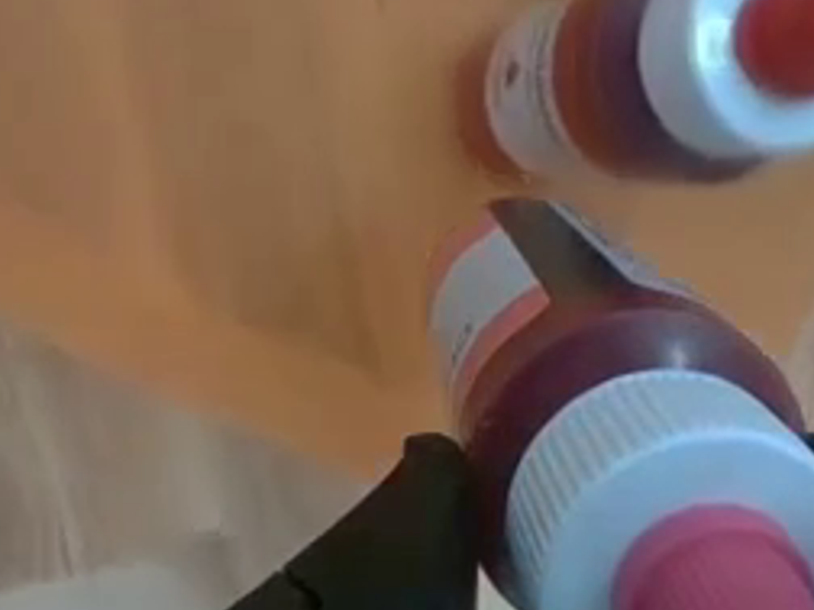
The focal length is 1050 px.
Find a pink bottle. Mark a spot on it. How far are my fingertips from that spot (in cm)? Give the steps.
Where the fingertips would meet: pixel (633, 474), depth ≈ 10.9 cm
Pink bottle: pixel (670, 537), depth ≈ 8.2 cm
Forward = object depth - fingertip depth = 8.2 - 10.9 = -2.7 cm
Right of the fingertips ≈ 0.0 cm
Down from the fingertips ≈ 0.0 cm
Distance = √(forward² + right² + down²) = √((-2.7)² + 0.0² + 0.0²) = 2.7 cm
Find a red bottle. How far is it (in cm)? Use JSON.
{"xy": [676, 79], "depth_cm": 13.0}
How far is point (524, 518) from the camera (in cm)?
8.8
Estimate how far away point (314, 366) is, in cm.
20.9
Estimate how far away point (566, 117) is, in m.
0.162
